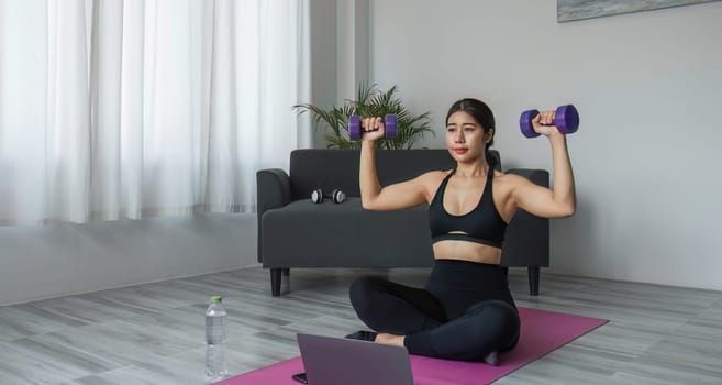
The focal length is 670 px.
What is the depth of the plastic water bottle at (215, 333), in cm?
223.6
